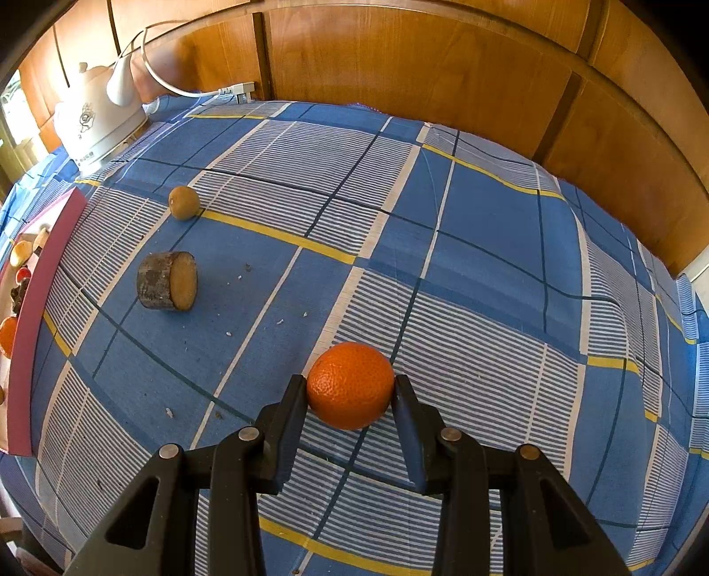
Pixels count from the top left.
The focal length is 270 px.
**Question:** To set a sponge in the opposite half of the image from the part of the cloth at pixel (525, 314), should the robot put it in the left or right half?
**Answer:** Left.

**Question:** Someone sharing the camera's viewpoint is told to glance toward the cloth at pixel (525, 314). With 12 o'clock straight ahead, should they glance nearer 3 o'clock or 9 o'clock?
**Answer:** 3 o'clock.

